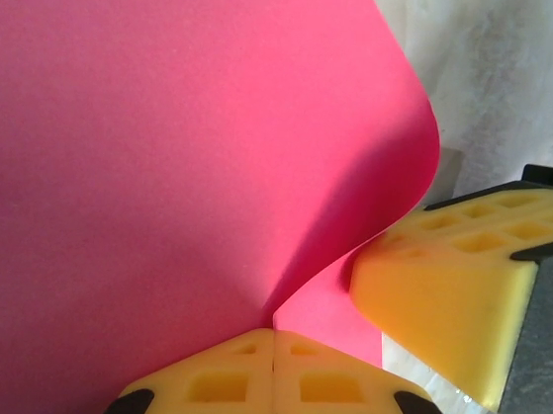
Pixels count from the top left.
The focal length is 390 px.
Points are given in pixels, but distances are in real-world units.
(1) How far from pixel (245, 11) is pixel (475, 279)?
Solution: 6.2 centimetres
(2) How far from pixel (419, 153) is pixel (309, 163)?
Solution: 4.4 centimetres
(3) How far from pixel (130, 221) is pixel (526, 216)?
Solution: 8.3 centimetres
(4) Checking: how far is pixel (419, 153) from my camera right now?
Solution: 11.2 centimetres
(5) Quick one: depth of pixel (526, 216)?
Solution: 8.6 centimetres
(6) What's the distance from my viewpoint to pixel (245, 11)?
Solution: 6.5 centimetres
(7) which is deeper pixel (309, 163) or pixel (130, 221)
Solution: pixel (309, 163)
